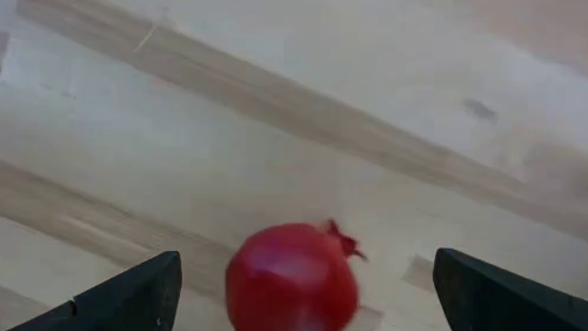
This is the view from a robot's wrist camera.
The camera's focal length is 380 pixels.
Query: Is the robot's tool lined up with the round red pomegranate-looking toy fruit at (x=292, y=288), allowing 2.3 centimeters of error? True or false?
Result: true
